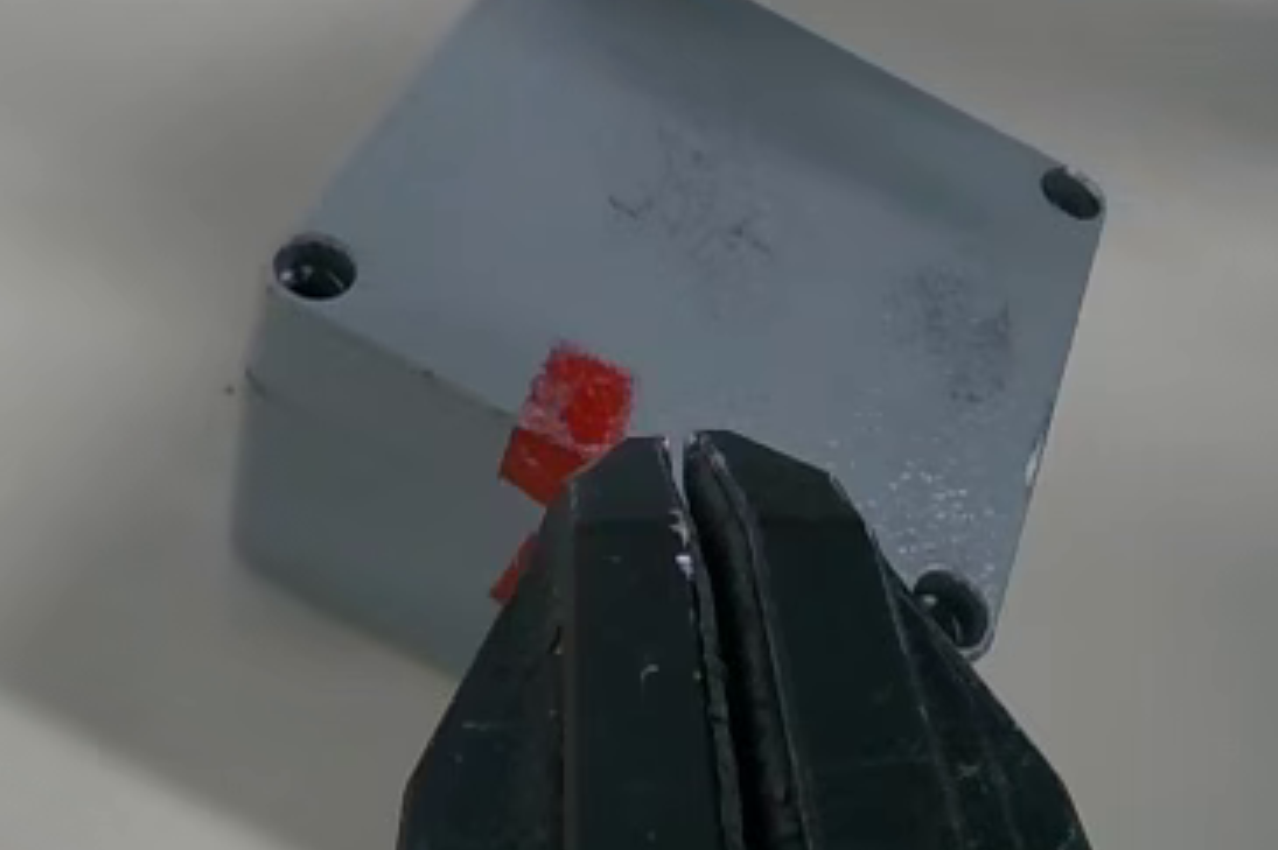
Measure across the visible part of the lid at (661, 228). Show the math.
True size ≈ 7.5 cm
Endpoints: (403, 100), (1049, 422)
Apparent size = √((1049 − 403)² + (422 − 100)²) = 722 px
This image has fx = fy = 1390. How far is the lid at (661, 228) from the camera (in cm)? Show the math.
Distance from the camera = focal length × true size / apparent size = 1390 × 7.5 / 722 = 14.4 cm
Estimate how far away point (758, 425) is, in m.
0.131
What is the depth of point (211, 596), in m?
0.163
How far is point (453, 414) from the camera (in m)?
0.128
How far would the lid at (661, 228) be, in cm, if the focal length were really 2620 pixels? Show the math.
Distance from the camera = focal length × true size / apparent size = 2620 × 7.5 / 722 = 27.2 cm
